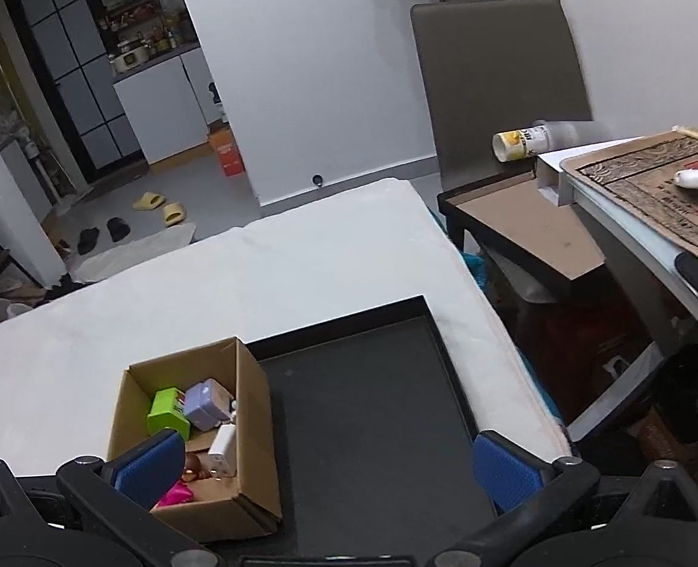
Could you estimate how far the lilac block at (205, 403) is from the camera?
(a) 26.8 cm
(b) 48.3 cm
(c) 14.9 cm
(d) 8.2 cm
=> (b)
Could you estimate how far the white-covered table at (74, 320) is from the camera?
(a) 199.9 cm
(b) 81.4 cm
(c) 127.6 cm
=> (b)
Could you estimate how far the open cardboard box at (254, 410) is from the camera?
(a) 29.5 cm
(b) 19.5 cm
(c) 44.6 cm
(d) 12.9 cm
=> (c)
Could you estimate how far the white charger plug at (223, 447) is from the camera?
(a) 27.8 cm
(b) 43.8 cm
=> (b)
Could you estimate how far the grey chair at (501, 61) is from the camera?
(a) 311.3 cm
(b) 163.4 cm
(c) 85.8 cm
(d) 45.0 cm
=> (c)
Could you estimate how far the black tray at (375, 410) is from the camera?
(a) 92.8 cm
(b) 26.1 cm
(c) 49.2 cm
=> (c)
